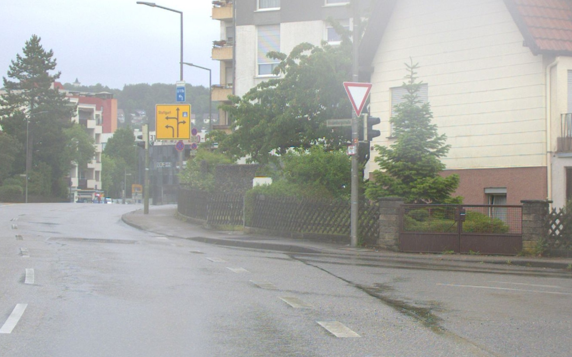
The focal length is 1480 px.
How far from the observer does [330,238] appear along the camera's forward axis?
32.8 meters

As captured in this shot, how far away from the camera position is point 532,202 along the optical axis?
110ft

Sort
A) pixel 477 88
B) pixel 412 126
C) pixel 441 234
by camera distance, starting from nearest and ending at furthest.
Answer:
pixel 441 234, pixel 412 126, pixel 477 88

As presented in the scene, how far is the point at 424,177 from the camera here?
106 feet

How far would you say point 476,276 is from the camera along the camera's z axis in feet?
76.7

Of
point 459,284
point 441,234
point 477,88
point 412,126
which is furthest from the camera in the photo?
point 477,88

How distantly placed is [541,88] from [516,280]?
1167cm

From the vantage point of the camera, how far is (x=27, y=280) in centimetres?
1996

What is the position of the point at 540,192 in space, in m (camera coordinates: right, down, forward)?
(5.68, 0.31, 33.20)

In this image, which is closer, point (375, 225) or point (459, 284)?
point (459, 284)

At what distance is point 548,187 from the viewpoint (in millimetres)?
32987

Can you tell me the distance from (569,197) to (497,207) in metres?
2.40

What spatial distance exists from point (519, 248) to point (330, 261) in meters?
4.52

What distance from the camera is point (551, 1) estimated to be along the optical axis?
3349cm

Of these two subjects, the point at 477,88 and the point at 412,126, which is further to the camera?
the point at 477,88

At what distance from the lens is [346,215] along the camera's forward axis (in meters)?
32.6

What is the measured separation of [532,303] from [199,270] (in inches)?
259

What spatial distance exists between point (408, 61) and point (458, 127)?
110 inches

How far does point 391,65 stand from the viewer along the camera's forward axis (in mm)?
38745

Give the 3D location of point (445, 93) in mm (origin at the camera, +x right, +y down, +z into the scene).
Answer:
(3908, -2071, 36488)

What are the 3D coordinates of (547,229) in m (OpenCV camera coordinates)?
(5.08, 1.00, 28.87)

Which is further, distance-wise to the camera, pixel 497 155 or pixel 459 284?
pixel 497 155

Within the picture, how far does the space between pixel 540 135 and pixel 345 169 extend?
5.28m
